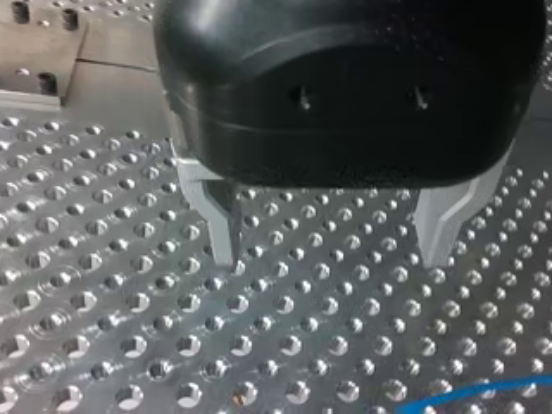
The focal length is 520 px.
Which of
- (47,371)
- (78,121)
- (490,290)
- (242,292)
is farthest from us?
(78,121)

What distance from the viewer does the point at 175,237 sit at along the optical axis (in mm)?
240

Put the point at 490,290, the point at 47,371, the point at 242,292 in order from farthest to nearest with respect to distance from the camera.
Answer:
the point at 490,290, the point at 242,292, the point at 47,371

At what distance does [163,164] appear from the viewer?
0.28 m

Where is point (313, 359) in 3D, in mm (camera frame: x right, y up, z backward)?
(15, -61, -207)

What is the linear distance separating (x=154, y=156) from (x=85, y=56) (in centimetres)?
10.2

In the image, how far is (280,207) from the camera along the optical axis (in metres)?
0.27

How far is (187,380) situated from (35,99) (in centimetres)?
18.2

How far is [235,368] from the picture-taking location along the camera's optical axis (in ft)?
0.65

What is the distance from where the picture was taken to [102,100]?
0.30 m

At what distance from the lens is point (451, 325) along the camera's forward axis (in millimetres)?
233

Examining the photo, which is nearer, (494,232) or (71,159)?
(71,159)

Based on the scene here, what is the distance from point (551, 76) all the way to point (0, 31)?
1.411ft

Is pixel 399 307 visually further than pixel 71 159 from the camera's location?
No

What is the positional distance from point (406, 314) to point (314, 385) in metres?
0.06

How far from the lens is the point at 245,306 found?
0.22m

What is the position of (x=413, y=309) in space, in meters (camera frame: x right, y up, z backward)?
(0.064, -0.048, -0.240)

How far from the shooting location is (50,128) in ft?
0.93

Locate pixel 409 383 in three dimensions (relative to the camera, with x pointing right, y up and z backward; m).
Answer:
(0.054, -0.071, -0.207)

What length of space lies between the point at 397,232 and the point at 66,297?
0.16 metres

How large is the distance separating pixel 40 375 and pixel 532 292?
0.23 metres

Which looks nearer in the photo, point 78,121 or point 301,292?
point 301,292

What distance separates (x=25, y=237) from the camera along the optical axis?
22.4 centimetres
